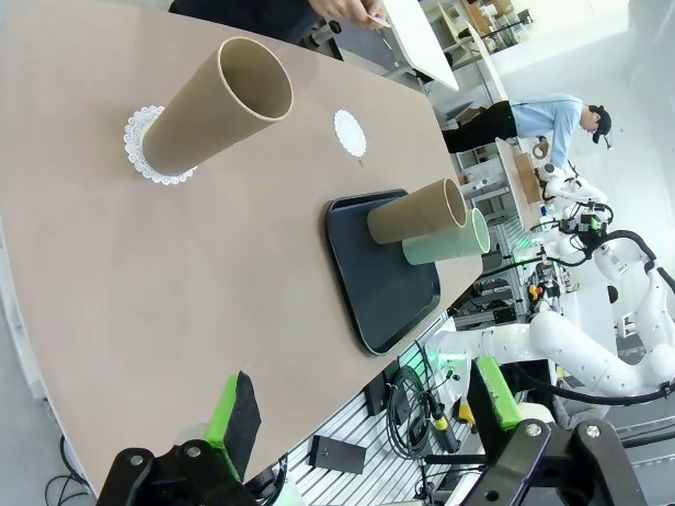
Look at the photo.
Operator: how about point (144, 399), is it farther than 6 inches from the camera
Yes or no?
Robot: yes
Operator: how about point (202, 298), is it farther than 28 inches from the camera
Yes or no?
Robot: no
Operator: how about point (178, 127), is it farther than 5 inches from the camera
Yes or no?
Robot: yes
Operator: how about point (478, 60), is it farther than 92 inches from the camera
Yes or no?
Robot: yes
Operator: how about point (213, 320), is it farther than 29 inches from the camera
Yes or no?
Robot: no
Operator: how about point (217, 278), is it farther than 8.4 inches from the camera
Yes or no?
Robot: yes
